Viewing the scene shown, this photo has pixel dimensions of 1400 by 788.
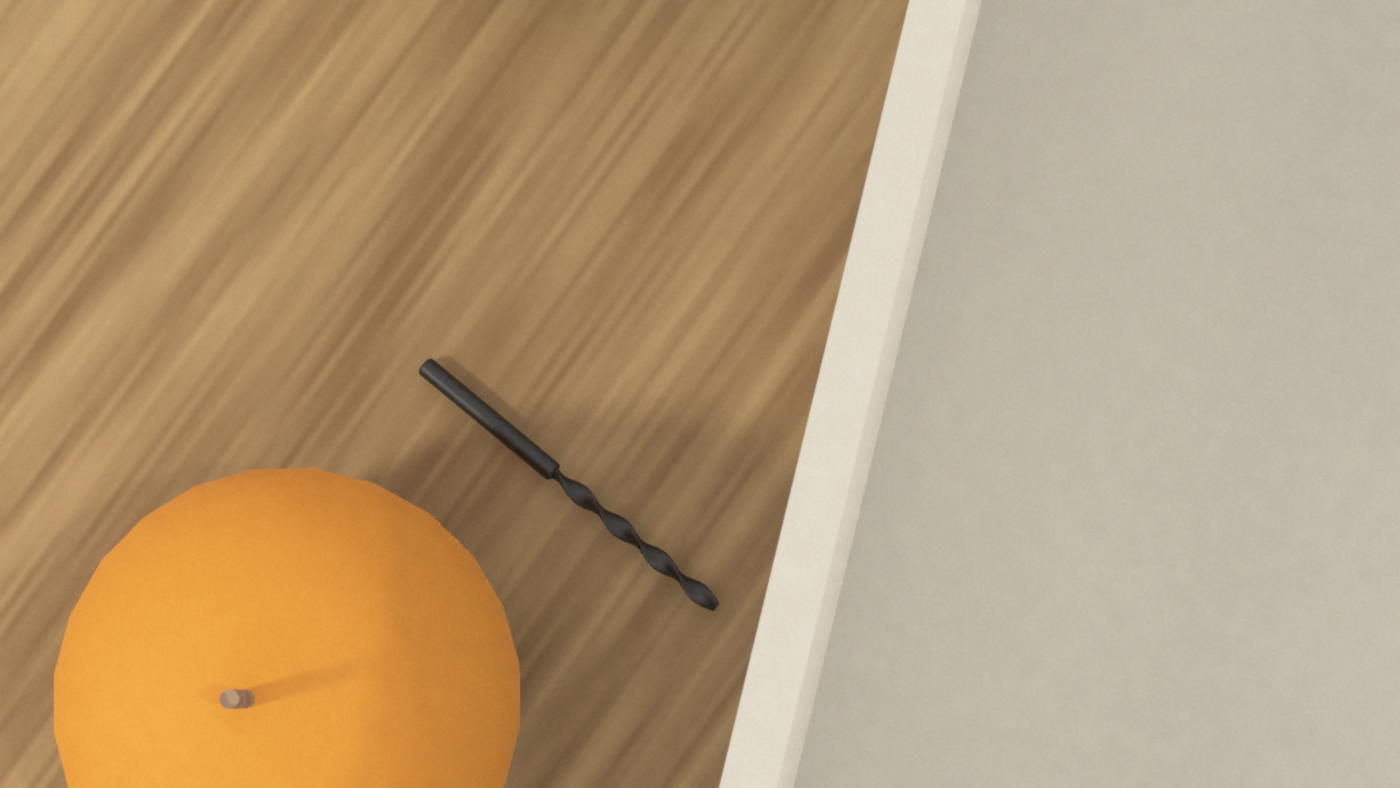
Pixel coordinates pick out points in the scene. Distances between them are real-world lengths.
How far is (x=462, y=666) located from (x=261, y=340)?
8.0 cm

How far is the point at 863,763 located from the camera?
0.433m

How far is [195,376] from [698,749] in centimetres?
9.7

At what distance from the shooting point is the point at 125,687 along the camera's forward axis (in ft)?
1.265

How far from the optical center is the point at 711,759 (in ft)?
1.435

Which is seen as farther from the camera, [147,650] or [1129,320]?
[1129,320]

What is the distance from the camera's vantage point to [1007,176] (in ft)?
1.448

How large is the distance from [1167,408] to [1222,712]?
46 millimetres

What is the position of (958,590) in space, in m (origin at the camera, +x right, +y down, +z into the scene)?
(0.039, 0.030, 0.435)

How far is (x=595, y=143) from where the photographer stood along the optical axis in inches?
17.64

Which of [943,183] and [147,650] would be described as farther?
[943,183]

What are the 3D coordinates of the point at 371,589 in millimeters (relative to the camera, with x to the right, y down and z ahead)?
(-44, 26, 388)

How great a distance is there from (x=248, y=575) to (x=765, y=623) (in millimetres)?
134

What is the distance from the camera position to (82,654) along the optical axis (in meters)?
0.393

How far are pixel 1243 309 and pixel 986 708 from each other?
0.072m

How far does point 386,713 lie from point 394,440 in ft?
0.231

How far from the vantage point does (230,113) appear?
0.451 m

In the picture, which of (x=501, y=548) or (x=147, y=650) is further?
(x=501, y=548)

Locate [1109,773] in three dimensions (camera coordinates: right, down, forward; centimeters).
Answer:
(6.1, 5.7, 43.1)

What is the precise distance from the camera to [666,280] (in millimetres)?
445

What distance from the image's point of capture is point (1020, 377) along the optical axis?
1.437ft
